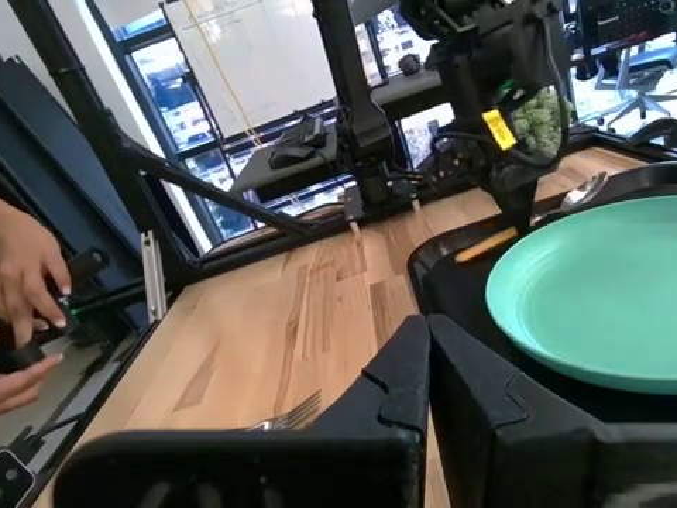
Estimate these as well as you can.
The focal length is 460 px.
The estimated depth of the point at (223, 297) from the camera is 71 centimeters.
The estimated depth of the point at (477, 270) from the camera is 49 centimeters.
The estimated depth of the point at (109, 411) from the camera is 52 centimeters.
The estimated depth of the point at (361, 360) from the camera is 43 centimeters.
The estimated depth of the point at (437, 457) from the camera is 30 centimeters.
The estimated depth of the point at (554, 374) from the camera is 32 centimeters.
